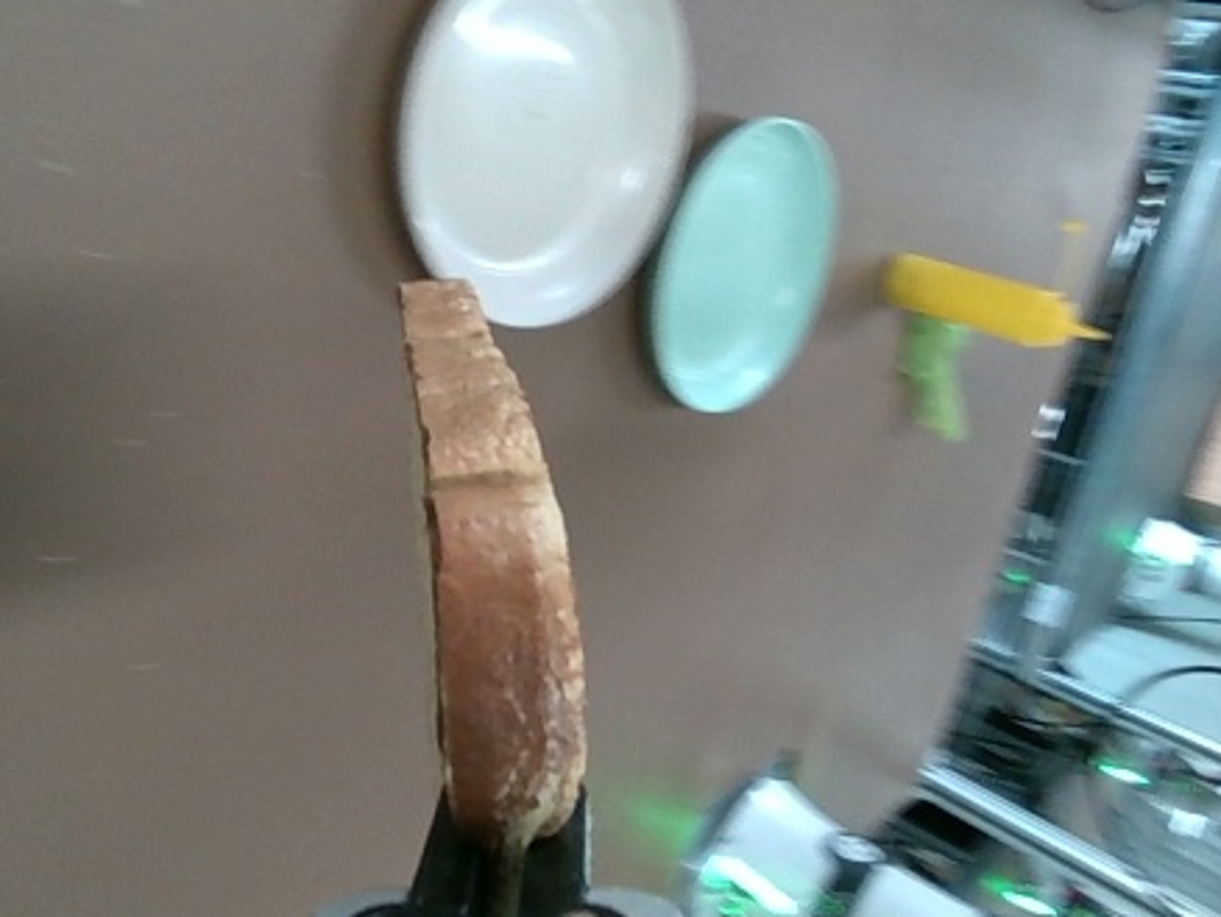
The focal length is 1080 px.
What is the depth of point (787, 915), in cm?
102.3
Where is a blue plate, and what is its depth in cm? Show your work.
Pixel: (751, 229)
Edges: (703, 411), (785, 121)
Apparent size = √((785 - 703)² + (411 - 121)²) = 301 px
True size ≈ 20.1 cm
Depth = focal length · true size / apparent size = 1080 · 20.1 / 301 = 72.1 cm
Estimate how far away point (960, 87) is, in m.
0.958
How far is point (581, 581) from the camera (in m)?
0.744
